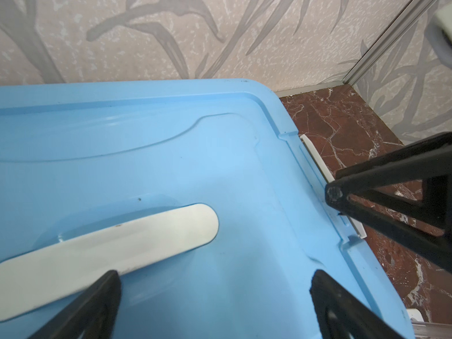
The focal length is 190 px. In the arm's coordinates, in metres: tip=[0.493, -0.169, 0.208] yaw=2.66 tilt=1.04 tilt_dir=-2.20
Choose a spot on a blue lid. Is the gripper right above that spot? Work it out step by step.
Blue lid: at (64, 160)
Spot straight below the gripper: (204, 286)
Error right in the picture ≈ -0.091 m
Error up in the picture ≈ 0.063 m
Picture right, in the arm's axes = (cos(yaw), sin(yaw)) = (cos(2.66), sin(2.66)) = (-0.886, 0.463)
Picture up, in the arm's axes = (-sin(yaw), cos(yaw)) = (-0.463, -0.886)
Move = error right × picture right + error up × picture up = -0.091 × (-0.886, 0.463) + 0.063 × (-0.463, -0.886) = (0.051, -0.098) m
Goal = tip + move = (0.493, -0.169) + (0.051, -0.098) = (0.544, -0.267) m
Length of the move = √(0.051² + (-0.098)²) = 0.110 m
Lined up (within 0.02 m)? 0.110 ≥ 0.02, so no
